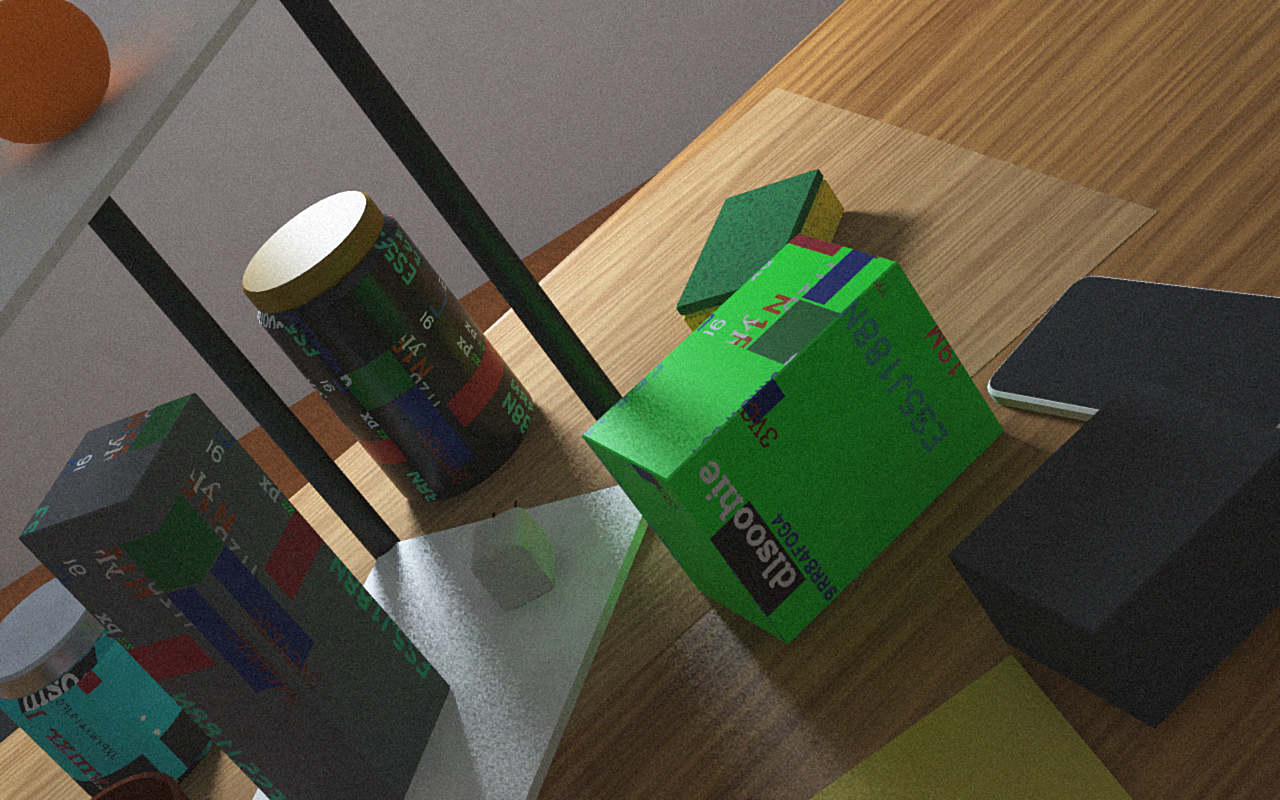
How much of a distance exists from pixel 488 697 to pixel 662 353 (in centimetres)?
24.1

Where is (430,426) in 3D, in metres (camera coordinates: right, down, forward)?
(-0.108, 0.014, 1.120)

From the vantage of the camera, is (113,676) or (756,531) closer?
(756,531)

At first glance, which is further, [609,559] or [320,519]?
[320,519]

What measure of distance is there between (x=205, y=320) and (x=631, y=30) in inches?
96.04

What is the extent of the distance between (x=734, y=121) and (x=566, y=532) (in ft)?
1.188

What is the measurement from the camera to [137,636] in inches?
36.40

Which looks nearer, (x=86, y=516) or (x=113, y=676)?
(x=86, y=516)

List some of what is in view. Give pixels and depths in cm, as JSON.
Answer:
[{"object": "box", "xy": [238, 607], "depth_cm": 90.1}]

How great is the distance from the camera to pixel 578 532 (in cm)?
104.4

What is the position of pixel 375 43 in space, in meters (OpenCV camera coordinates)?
(-0.411, -0.554, 3.386)

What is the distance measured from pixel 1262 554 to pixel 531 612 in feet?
1.233

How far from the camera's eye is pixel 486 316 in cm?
350.3

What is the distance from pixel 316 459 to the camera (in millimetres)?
1104

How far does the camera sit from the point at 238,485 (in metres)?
0.920

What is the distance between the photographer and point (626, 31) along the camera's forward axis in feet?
11.256

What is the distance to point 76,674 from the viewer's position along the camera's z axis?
104.4 centimetres

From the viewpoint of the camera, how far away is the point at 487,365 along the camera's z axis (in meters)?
1.137
